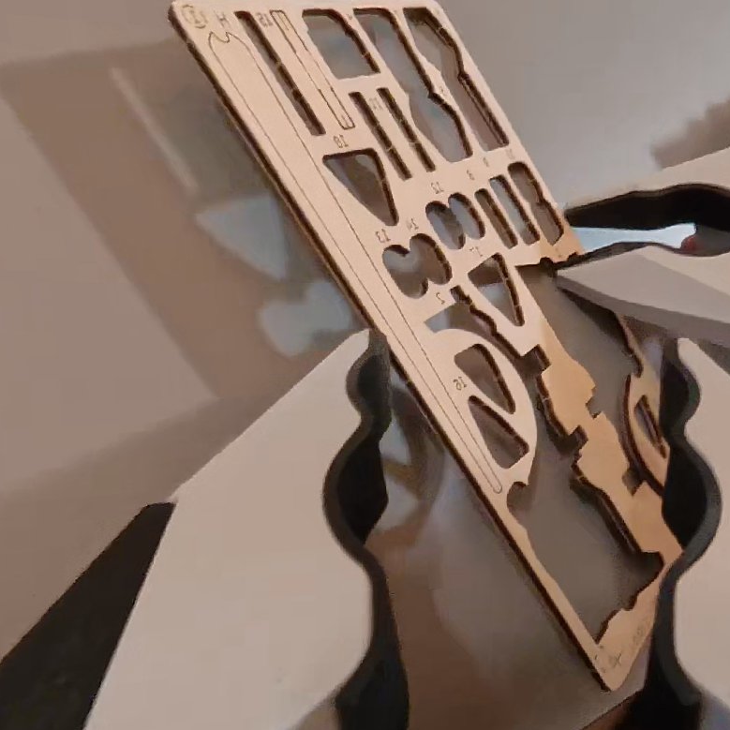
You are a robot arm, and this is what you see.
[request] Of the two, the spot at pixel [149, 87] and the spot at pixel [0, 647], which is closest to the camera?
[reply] spot at pixel [0, 647]
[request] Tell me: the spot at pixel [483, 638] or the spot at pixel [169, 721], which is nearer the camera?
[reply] spot at pixel [169, 721]
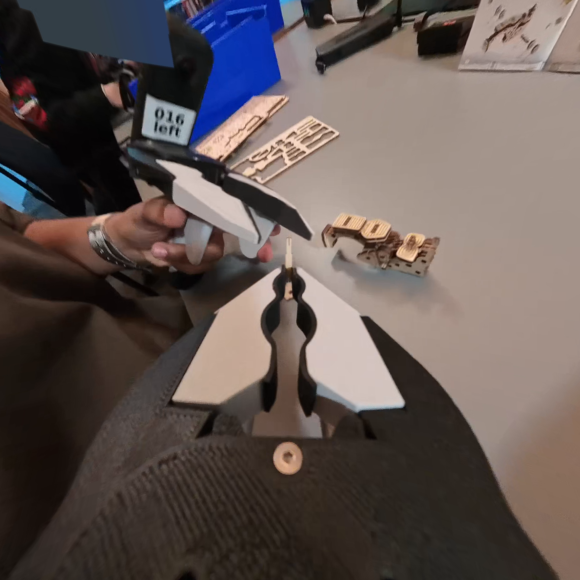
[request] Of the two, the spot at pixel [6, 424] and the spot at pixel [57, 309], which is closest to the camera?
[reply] spot at pixel [6, 424]
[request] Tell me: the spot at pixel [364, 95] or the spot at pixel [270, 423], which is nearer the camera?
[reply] spot at pixel [270, 423]
